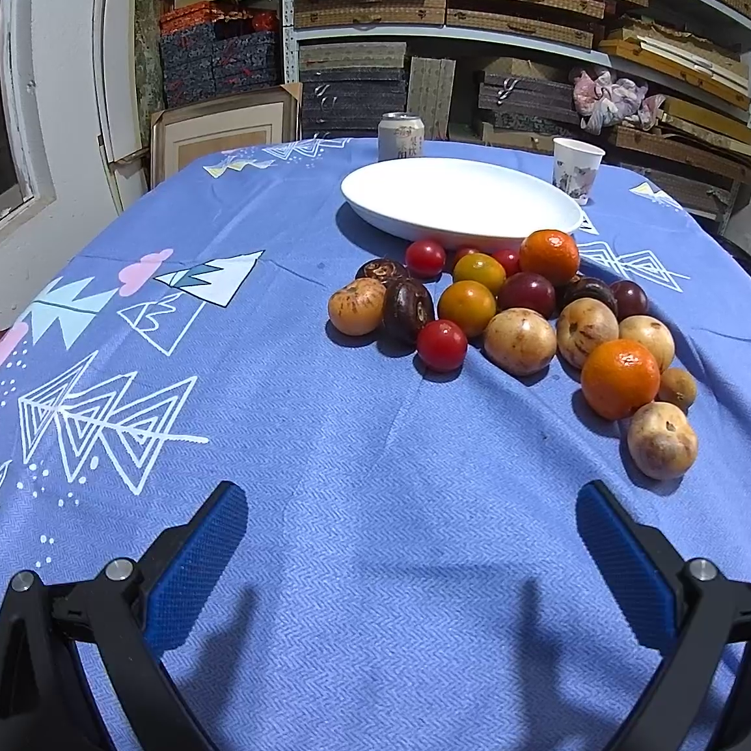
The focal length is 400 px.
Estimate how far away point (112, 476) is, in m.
0.173
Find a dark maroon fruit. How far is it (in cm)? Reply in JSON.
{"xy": [407, 302], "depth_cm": 23.8}
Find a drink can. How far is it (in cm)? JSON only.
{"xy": [400, 137], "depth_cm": 47.6}
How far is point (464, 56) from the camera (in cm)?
113.7
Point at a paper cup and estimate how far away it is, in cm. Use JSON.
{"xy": [577, 161], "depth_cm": 43.5}
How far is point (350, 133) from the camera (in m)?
1.314
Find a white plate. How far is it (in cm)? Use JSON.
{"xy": [450, 202], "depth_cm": 43.1}
